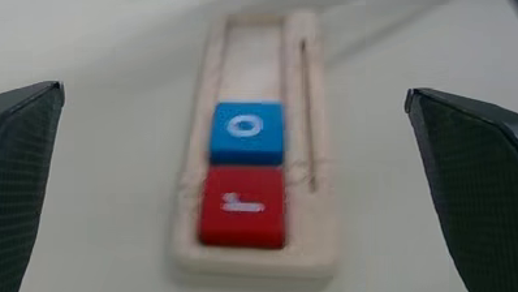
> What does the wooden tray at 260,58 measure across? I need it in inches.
2.2 in
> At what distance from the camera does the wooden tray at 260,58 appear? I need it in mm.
259 mm
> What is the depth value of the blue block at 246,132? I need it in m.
0.211 m
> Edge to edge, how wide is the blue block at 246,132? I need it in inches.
1.2 in
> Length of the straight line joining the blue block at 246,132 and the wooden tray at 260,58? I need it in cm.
5.9 cm
